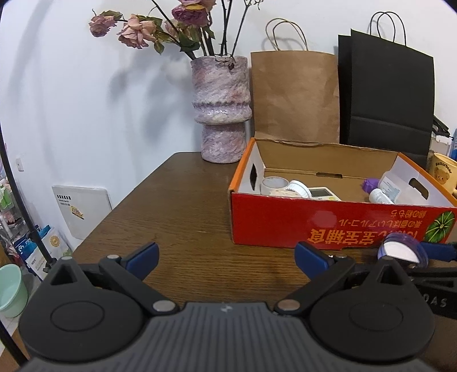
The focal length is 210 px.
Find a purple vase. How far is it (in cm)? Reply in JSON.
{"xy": [219, 79], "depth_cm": 38.3}
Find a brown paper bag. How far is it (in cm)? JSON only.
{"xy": [296, 92], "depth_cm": 42.2}
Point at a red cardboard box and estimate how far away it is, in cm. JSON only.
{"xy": [267, 221], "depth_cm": 22.0}
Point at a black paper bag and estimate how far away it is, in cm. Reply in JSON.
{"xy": [386, 79], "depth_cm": 31.8}
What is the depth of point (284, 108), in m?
0.444
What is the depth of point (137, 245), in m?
0.250
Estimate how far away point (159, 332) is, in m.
0.046
